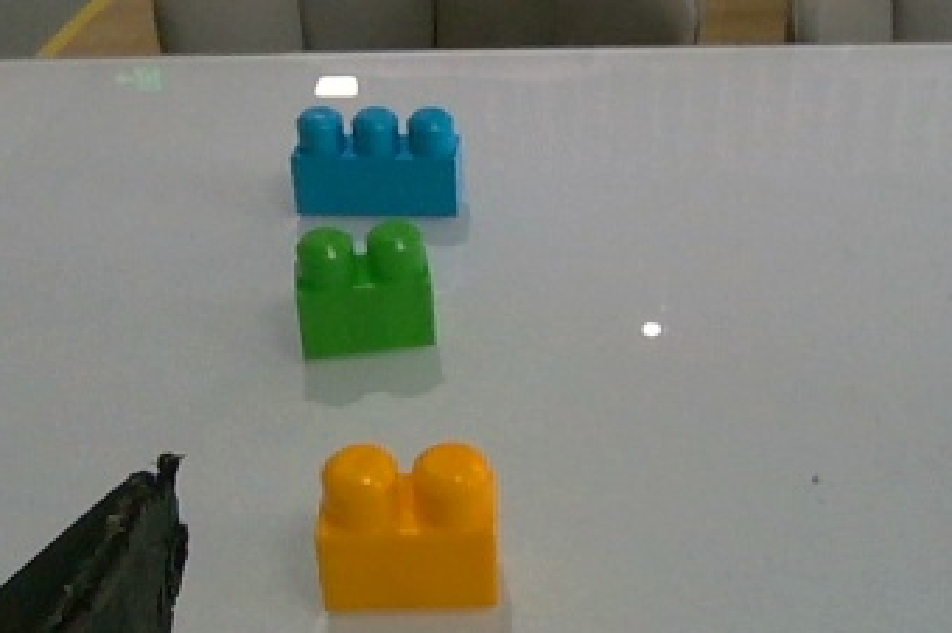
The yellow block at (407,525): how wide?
The physical width of the yellow block at (407,525) comes out to 6.2 cm.
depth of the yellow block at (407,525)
From where the picture was taken, the yellow block at (407,525) is about 38.3 cm away.
